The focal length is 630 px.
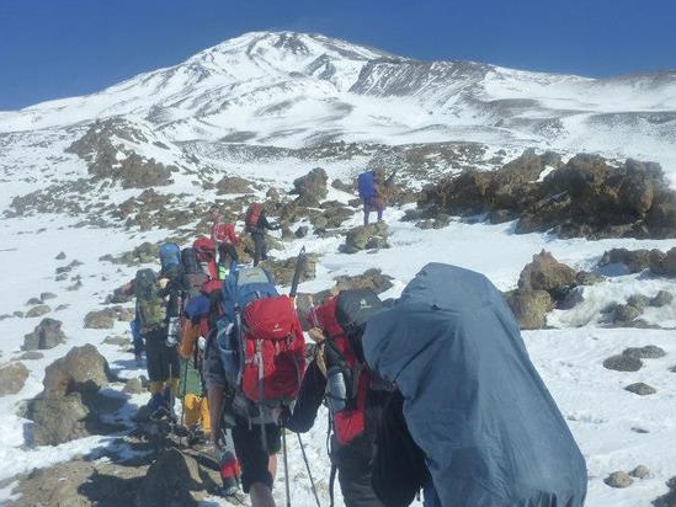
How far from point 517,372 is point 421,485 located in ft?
2.14

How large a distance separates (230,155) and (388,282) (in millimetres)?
39754

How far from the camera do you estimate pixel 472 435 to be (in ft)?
6.40

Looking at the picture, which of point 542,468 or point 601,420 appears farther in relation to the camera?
point 601,420

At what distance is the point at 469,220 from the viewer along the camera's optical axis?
1601 cm

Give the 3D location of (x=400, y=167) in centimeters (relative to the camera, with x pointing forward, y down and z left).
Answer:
(3259, -435, -322)

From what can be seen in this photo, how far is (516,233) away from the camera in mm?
14107

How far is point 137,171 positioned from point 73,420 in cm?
2254

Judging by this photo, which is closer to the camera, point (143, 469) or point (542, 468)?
point (542, 468)

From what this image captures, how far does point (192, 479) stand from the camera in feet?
17.6

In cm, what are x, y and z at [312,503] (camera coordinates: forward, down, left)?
(502, 203, 21)

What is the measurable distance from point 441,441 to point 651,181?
11.5 m

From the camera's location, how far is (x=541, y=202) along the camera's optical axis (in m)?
14.6

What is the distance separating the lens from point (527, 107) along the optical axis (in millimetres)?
77112

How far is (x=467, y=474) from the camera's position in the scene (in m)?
1.97

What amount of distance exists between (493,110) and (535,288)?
2884 inches

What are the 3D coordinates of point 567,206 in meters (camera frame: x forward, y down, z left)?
(13.68, -1.02, -4.95)

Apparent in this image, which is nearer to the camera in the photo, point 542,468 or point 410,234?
point 542,468

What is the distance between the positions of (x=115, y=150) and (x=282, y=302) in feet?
101

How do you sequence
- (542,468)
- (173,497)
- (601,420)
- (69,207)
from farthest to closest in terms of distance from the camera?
1. (69,207)
2. (601,420)
3. (173,497)
4. (542,468)

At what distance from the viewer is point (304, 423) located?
3488mm

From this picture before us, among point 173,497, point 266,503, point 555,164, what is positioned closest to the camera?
point 266,503

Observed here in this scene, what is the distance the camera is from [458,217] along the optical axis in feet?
54.6
